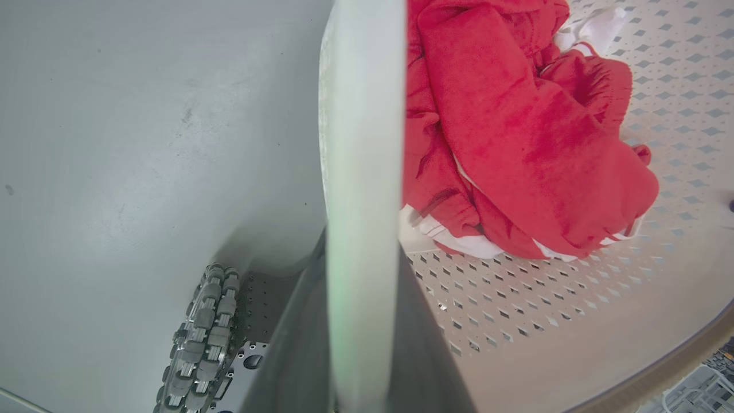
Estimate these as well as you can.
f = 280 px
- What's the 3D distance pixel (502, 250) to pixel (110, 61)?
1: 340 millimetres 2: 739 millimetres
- 1
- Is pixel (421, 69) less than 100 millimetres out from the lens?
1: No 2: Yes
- 1
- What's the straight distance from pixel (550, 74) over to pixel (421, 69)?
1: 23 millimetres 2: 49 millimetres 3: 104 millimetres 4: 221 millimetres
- 3
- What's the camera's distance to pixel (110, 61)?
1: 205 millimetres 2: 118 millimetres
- 1
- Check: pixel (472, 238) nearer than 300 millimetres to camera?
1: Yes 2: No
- 1
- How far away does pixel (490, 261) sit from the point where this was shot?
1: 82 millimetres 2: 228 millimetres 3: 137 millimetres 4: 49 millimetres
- 2
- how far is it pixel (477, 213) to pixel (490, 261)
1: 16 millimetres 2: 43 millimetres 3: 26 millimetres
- 2
